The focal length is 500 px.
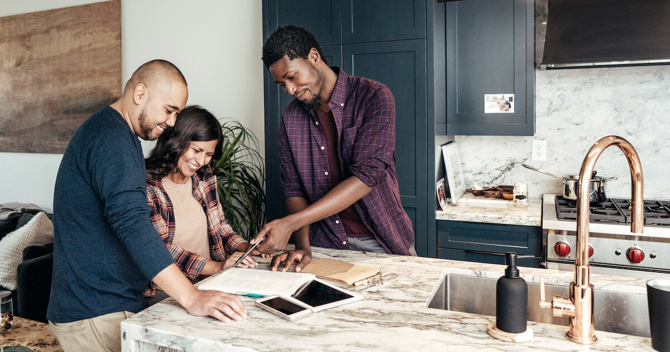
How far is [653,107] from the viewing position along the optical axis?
9.28 ft

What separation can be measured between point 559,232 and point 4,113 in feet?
15.2

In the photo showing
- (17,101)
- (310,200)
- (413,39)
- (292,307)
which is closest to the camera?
(292,307)

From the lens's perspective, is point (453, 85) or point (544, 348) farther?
point (453, 85)

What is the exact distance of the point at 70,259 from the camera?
4.80ft

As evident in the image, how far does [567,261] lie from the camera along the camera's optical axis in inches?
97.3

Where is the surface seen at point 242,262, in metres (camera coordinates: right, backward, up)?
(-0.32, -1.74, -0.30)

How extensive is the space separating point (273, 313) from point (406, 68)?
1.78m

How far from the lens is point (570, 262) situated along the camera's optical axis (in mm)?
2471

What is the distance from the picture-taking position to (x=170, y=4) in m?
3.75

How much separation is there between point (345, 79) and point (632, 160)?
47.9 inches

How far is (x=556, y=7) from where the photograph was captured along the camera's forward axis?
2631 mm

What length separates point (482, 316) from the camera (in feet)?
4.10

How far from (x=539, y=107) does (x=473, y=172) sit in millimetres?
574

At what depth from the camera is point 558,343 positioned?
108cm

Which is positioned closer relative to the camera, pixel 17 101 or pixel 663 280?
pixel 663 280

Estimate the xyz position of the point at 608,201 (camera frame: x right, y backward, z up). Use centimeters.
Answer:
(154, -279, -14)

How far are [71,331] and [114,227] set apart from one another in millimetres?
392

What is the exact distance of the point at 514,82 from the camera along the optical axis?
2.83m

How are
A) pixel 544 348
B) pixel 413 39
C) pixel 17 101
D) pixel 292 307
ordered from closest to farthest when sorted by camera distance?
pixel 544 348 → pixel 292 307 → pixel 413 39 → pixel 17 101

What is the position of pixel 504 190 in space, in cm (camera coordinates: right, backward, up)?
(103, -302, -9)

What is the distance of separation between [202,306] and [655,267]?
6.99 feet

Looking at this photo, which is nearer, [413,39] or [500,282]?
[500,282]
